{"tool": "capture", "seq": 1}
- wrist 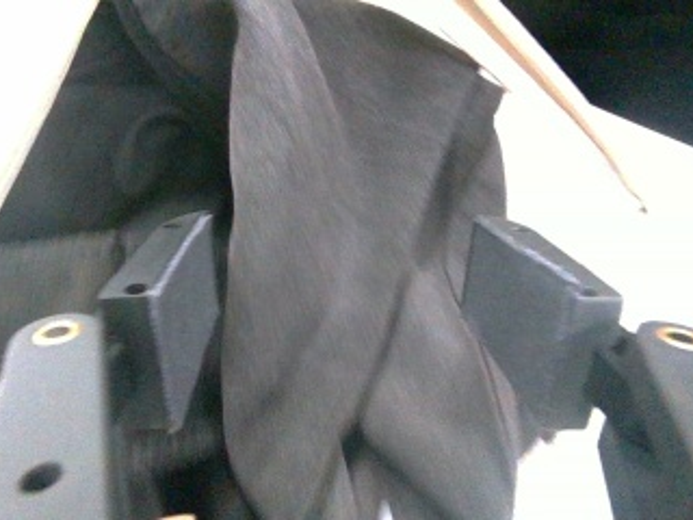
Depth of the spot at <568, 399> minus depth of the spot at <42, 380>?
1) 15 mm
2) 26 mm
2

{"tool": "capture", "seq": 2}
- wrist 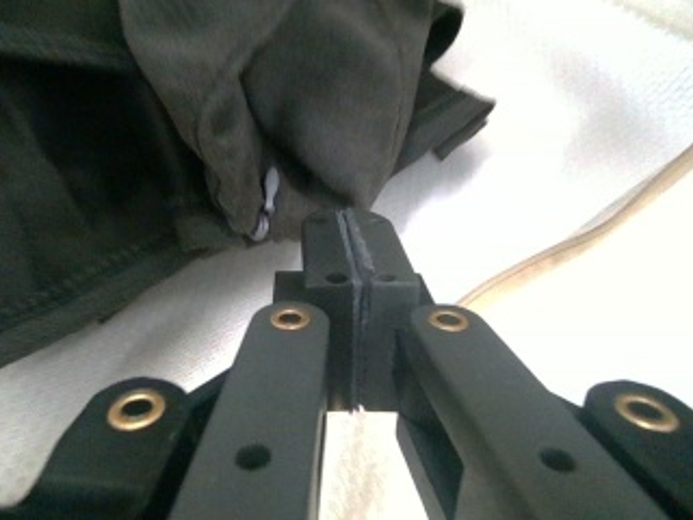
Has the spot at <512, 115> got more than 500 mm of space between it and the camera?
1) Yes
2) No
2

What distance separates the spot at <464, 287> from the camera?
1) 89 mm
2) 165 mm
2

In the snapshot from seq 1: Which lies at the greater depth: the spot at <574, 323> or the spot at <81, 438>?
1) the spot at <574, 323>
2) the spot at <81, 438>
1

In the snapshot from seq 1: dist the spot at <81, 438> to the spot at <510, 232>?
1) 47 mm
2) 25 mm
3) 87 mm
3

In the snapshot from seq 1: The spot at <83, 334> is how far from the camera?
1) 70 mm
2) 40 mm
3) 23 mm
1

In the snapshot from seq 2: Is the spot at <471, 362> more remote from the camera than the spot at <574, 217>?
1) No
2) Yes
1

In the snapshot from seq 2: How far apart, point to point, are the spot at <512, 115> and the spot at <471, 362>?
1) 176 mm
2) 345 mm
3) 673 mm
1

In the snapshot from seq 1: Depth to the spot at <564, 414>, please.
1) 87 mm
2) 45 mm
1

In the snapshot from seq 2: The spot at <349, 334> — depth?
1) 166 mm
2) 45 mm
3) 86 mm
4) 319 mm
3

